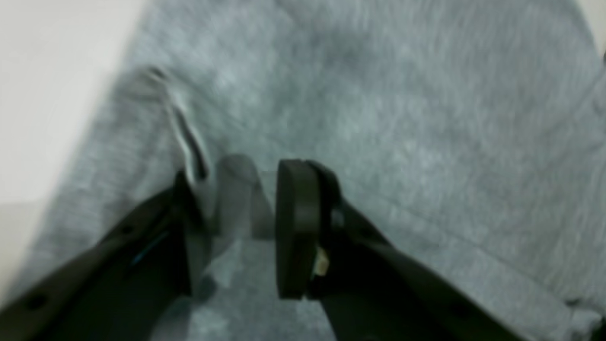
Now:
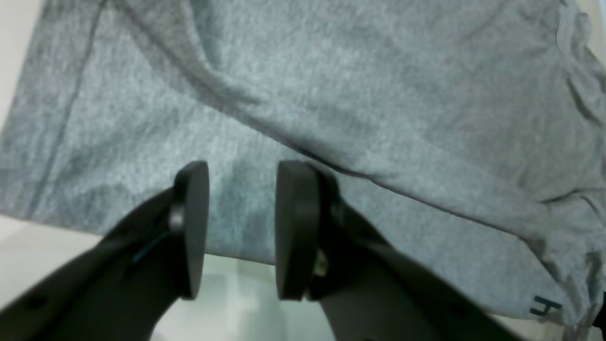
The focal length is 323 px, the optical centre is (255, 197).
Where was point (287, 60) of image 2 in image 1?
[372, 169]
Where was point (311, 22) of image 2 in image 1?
[403, 123]
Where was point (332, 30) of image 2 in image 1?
[422, 131]
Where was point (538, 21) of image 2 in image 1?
[604, 112]
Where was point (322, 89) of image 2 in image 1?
[400, 202]
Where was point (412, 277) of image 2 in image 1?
on the gripper
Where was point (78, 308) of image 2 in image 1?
on the gripper
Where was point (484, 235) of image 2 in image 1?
out of view
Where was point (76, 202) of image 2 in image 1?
out of view
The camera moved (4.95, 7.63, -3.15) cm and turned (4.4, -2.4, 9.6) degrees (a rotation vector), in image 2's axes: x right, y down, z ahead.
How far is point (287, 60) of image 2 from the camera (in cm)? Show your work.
Same point in image 1: (372, 169)
Lens distortion: small
Without the rotation = (372, 169) rotated by (-4.4, 2.4, -9.6) degrees = (382, 173)
Shift in y = 173 − 60 = 113 px
Pixels from centre = 173 − 197 = -24 px
Depth = (focal length × move down − pixels from centre × move ahead) ÷ shift = (323 × 7.63 − (-24) × (-3.15)) ÷ 113 = (2464.49 − 75.6) ÷ 113 = 2388.89 ÷ 113 = 21.1 cm
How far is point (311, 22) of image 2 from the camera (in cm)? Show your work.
Same point in image 1: (403, 123)
Lens distortion: small
Without the rotation = (403, 123) rotated by (-4.4, 2.4, -9.6) degrees = (404, 123)
Shift in y = 123 − 22 = 101 px
Pixels from centre = 123 − 197 = -74 px
Depth = (focal length × move down − pixels from centre × move ahead) ÷ shift = (323 × 7.63 − (-74) × (-3.15)) ÷ 101 = (2464.49 − 233.1) ÷ 101 = 2231.39 ÷ 101 = 22.1 cm
